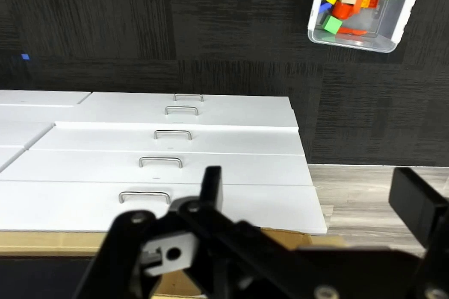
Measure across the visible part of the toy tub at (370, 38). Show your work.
Real size ≈ 34.3 cm
Edge pixels: (308, 22), (406, 22)
Size in pixels = 406 - 308 = 98 px
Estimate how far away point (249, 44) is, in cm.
125.7
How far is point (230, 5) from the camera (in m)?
1.18
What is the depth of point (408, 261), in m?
0.09
